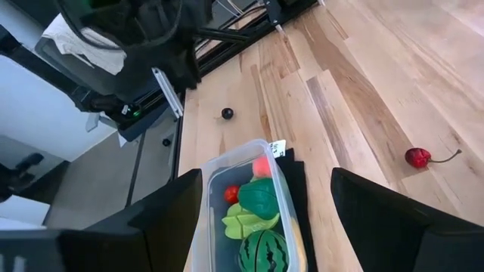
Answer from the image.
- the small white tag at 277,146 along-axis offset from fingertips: 27.2 cm
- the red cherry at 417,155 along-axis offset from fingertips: 14.7 cm
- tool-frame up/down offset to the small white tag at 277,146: 9.9 cm down
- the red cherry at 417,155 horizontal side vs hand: Right
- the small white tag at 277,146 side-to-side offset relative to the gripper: 3.8 cm right
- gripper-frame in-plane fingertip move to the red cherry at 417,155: 17.5 cm right / 5.7 cm down
